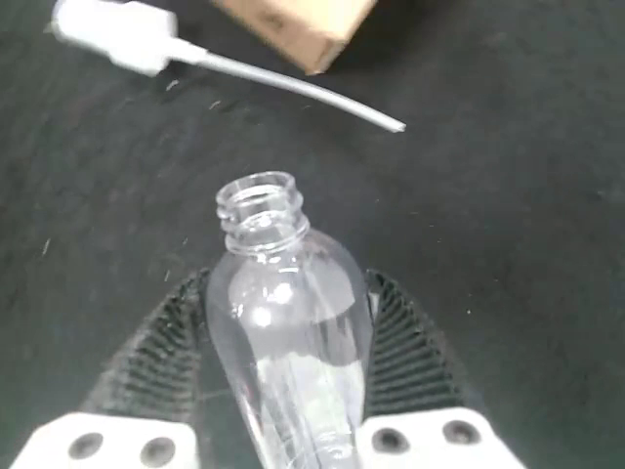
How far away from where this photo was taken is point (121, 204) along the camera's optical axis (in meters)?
0.204

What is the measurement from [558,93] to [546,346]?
126mm

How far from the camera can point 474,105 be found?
8.35 inches

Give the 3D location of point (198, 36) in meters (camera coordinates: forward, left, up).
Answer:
(0.199, 0.048, 0.086)

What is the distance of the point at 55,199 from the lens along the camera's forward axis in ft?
0.662

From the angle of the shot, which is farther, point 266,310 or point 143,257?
point 143,257

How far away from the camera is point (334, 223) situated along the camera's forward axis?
21.3cm

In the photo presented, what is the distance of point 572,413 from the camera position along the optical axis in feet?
0.760

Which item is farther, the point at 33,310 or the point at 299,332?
the point at 33,310

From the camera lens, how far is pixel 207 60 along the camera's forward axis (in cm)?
19.9

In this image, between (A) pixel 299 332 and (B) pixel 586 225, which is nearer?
(A) pixel 299 332

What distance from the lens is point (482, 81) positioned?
212mm

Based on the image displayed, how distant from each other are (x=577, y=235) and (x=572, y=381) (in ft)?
0.249

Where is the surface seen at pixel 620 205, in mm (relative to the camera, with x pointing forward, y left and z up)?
(222, -157, 12)

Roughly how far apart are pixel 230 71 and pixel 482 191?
132mm

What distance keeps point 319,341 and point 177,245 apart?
0.127 meters

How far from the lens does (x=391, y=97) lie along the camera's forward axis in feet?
0.685

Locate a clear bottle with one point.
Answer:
(278, 323)
